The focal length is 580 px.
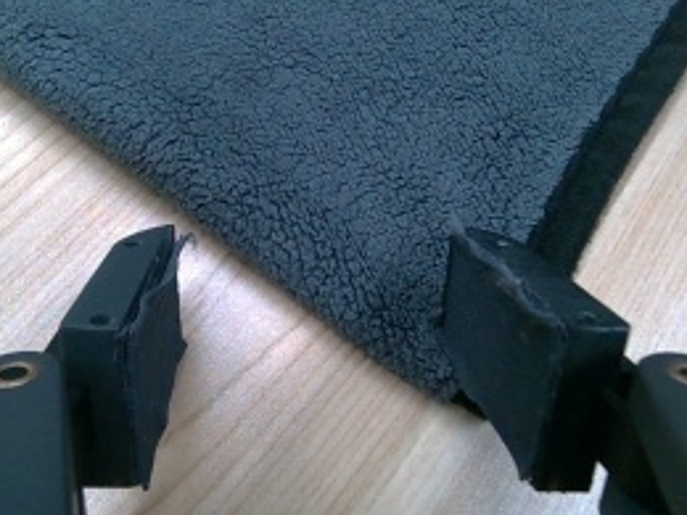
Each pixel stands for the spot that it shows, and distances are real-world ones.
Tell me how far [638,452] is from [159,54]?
112 mm

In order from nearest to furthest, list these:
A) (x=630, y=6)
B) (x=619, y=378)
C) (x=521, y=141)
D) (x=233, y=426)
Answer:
1. (x=619, y=378)
2. (x=233, y=426)
3. (x=521, y=141)
4. (x=630, y=6)

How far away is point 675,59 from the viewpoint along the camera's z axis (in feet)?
0.511

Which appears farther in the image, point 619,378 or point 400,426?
point 400,426

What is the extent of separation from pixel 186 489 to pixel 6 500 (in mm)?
53

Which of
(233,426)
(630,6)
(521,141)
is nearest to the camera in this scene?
(233,426)

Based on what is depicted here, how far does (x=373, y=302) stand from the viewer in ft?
0.327

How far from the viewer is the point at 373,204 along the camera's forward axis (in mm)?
108

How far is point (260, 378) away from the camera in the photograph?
0.349 ft

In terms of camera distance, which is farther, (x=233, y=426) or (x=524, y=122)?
(x=524, y=122)

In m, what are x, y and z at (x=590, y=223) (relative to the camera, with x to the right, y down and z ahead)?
(0.048, -0.007, 0.121)

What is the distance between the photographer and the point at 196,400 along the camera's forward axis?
0.102m

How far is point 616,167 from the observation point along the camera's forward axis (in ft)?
0.434

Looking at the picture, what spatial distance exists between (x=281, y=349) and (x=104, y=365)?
48mm

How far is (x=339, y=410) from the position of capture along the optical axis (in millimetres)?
106

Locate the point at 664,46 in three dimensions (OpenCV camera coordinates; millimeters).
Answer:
(78, -52, 155)

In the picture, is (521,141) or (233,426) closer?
(233,426)

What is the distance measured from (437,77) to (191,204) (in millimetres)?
63

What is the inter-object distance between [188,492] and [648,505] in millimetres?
67

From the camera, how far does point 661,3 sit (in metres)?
0.163

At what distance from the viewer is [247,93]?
0.392ft

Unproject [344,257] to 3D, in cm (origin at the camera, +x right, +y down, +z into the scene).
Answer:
(0.0, 0.0, 10.2)

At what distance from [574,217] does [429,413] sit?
0.047 meters
